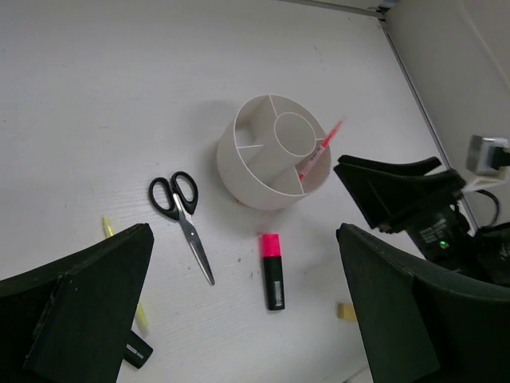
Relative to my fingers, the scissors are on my left.
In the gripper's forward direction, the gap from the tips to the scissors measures 16.1 centimeters.
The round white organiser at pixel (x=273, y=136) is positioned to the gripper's right.
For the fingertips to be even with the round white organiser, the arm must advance 21.0 centimeters.
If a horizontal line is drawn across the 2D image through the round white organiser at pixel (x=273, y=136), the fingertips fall below it.
